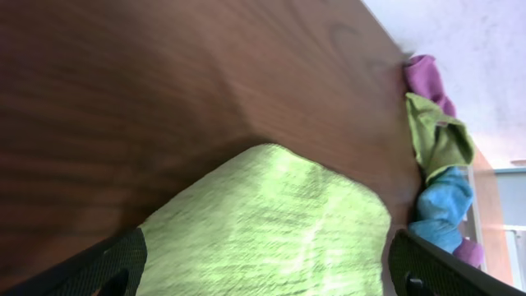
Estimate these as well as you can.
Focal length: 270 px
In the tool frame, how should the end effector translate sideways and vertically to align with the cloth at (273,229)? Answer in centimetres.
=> right 0.6 cm, down 6.0 cm
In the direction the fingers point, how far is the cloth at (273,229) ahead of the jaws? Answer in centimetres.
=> approx. 7.1 cm
